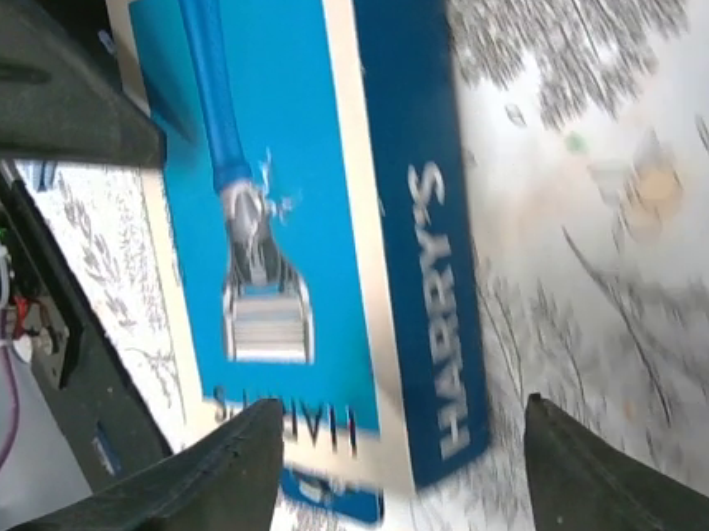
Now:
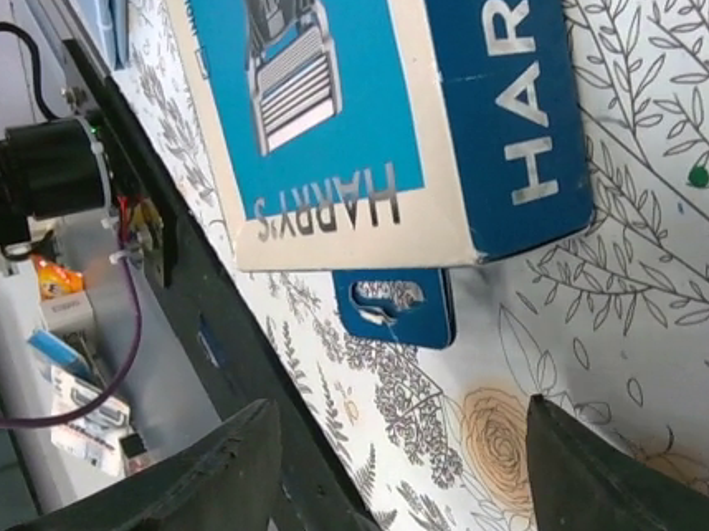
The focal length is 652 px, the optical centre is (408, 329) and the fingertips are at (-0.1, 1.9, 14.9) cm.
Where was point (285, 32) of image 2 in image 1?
[266, 286]
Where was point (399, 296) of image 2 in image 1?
[337, 483]
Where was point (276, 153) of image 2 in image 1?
[244, 364]
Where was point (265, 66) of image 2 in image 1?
[242, 300]
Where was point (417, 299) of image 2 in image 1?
[353, 489]
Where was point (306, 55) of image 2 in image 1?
[285, 312]
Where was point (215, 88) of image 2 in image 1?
[188, 295]
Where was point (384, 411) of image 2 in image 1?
out of view
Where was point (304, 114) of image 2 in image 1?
[277, 351]
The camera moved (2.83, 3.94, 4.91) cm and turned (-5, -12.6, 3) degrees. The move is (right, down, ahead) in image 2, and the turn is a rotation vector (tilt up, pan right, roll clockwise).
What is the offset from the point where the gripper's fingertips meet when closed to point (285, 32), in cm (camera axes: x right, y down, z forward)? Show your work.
Match in image 1: (266, 286)
Lens distortion: small
Corrected for the turn = (266, 286) rotated by (5, 12.6, -3) degrees = (407, 234)
Parallax in y = 234 − 32 = 202 px
Pixels from centre = 234 − 329 = -95 px
Depth = (focal length × move down − pixels from centre × move ahead) / parallax = (652 × 3.94 − (-95) × 4.91) / 202 = (2568.88 − (-466.45)) / 202 = 3035.33 / 202 = 15.0 cm
Right of the camera = (x − centre x) × depth / focal length = (285 − 408) × 15.0 / 652 = -2.8 cm
Down from the camera = (y − centre y) × depth / focal length = (32 − 329) × 15.0 / 652 = -6.8 cm
From the fingertips = (right, down, depth) − fingertips = (-2.8, -6.8, 15.0) − (-0.1, 1.9, 14.9) = (-2.7, -8.7, 0.1) cm
Would closing now pinch that exact spot? no
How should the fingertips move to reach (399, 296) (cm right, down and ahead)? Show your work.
Match in image 1: (337, 483)
Lens distortion: small
Corrected for the turn = (337, 483) rotated by (5, 12.6, -3) degrees = (488, 424)
Parallax in y = 424 − 296 = 128 px
Pixels from centre = 424 − 329 = 95 px
Depth = (focal length × move down − pixels from centre × move ahead) / parallax = (652 × 3.94 − 95 × 4.91) / 128 = (2568.88 − 466.45) / 128 = 2102.43 / 128 = 16.4 cm
Right of the camera = (x − centre x) × depth / focal length = (399 − 408) × 16.4 / 652 = -0.2 cm
Down from the camera = (y − centre y) × depth / focal length = (296 − 329) × 16.4 / 652 = -0.8 cm
From the fingertips = (right, down, depth) − fingertips = (-0.2, -0.8, 16.4) − (-0.1, 1.9, 14.9) = (-0.1, -2.7, 1.5) cm
Would closing now pinch that exact spot? no
